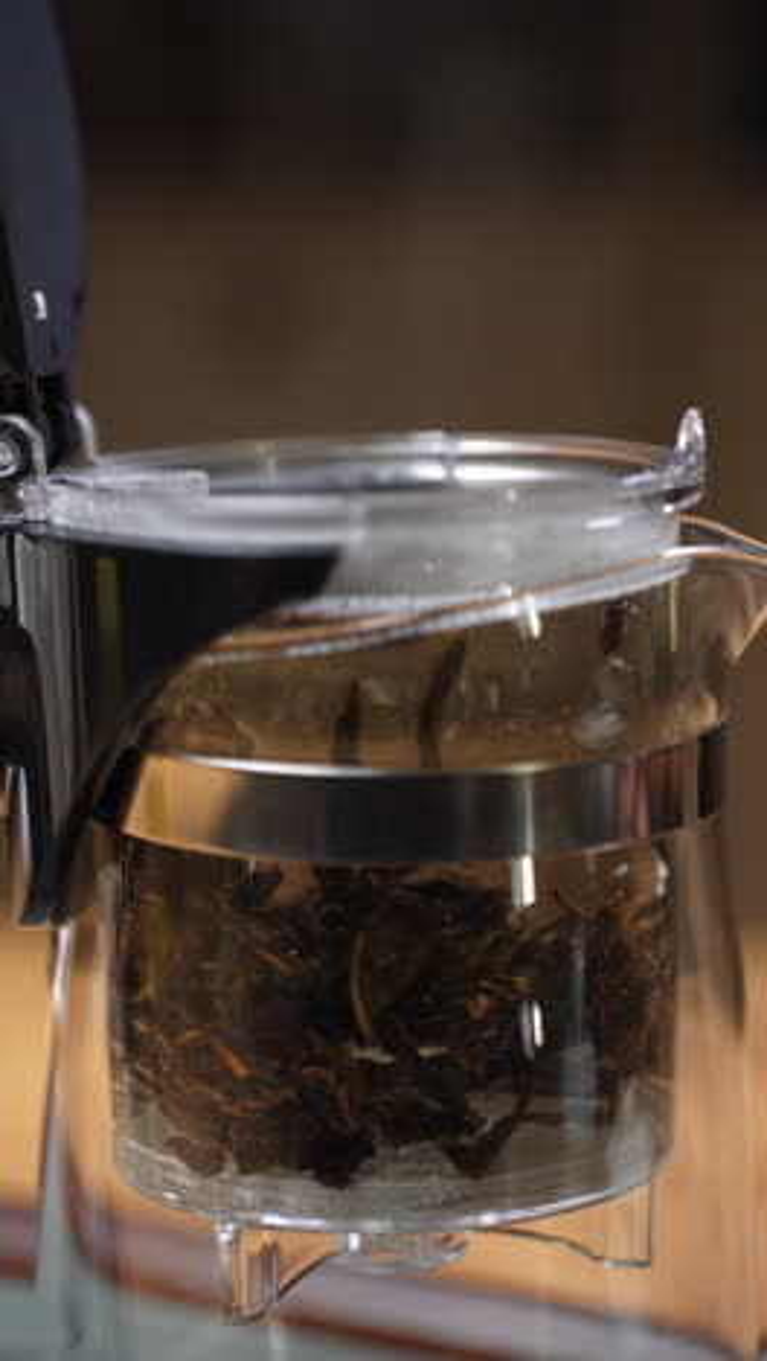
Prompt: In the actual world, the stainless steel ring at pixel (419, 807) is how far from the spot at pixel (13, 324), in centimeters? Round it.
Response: ~9 centimeters

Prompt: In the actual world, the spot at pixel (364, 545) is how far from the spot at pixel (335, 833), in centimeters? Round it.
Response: ~4 centimeters

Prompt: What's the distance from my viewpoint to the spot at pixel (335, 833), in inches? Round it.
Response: ~17 inches

